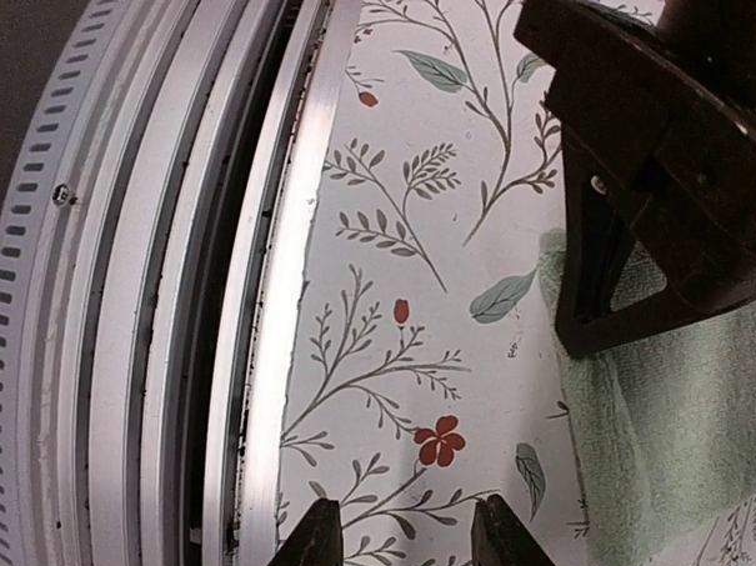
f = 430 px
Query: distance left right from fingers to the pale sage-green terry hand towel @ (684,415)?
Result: Probably 112 millimeters to the right.
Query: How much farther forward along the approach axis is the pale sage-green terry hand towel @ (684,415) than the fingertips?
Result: 44 millimeters more.
